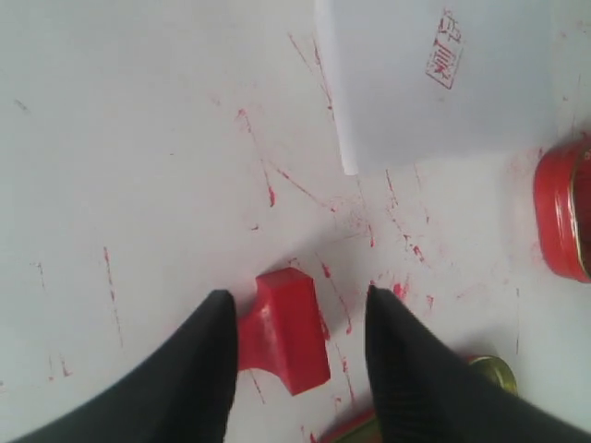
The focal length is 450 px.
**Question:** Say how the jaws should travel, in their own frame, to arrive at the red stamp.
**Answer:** It needs 7.4 centimeters to the right, 6.4 centimeters up and 13.8 centimeters forward.

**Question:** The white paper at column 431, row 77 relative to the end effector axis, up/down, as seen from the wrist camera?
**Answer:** Go 5.0 centimeters up.

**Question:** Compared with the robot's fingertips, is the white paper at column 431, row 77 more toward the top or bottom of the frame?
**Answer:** The white paper at column 431, row 77 is closer to the top edge than the robot's fingertips.

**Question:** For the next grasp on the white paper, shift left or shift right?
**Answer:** It's right for the white paper.

